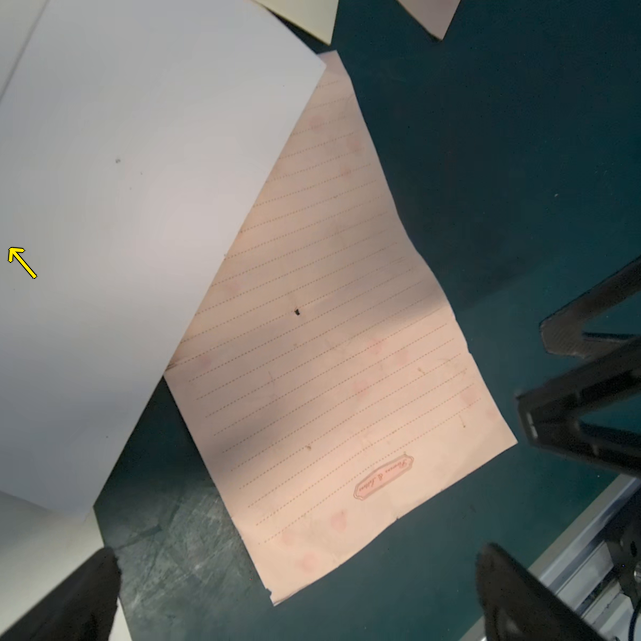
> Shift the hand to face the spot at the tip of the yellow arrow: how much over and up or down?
Go 10.5cm left and 5.8cm up.
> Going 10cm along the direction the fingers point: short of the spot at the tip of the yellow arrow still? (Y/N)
N
